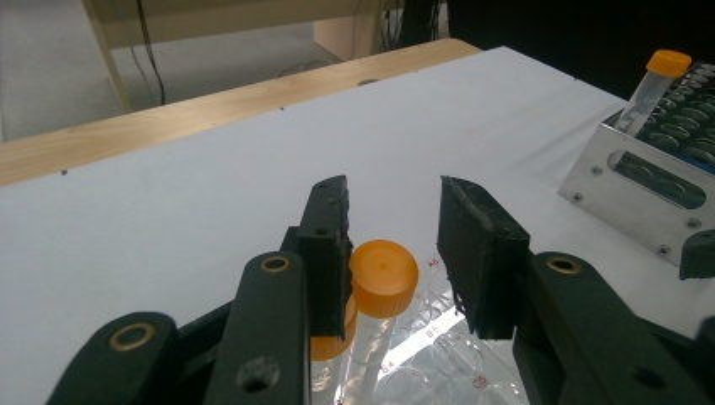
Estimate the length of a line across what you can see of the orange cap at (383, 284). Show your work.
Actual size: about 2.2 cm
Endpoints: (383, 240), (383, 318)
Size in the image = 318 - 240 = 78 px
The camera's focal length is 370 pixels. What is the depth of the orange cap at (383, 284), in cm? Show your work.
Depth = focal length * actual size / size in the image = 370 * 2.2 / 78 = 10.4 cm
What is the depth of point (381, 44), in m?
1.830
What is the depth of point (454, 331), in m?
0.221
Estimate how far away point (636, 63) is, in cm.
94.1
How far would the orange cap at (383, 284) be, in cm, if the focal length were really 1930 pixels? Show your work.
Depth = focal length * actual size / size in the image = 1930 * 2.2 / 78 = 54.4 cm
